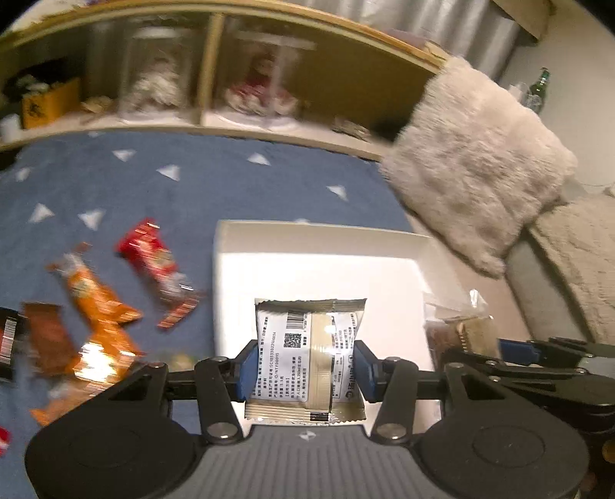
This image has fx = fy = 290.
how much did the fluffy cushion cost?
Can't tell the cushion's price from a photo.
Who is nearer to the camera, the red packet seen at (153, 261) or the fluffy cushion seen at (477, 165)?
the red packet
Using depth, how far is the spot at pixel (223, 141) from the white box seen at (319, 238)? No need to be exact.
approx. 30 cm
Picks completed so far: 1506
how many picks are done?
1506 picks
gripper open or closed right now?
It's partly open, with its fingertips on either side of a packet.
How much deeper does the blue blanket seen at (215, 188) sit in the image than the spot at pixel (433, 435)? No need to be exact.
approx. 35 cm
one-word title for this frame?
Sorting
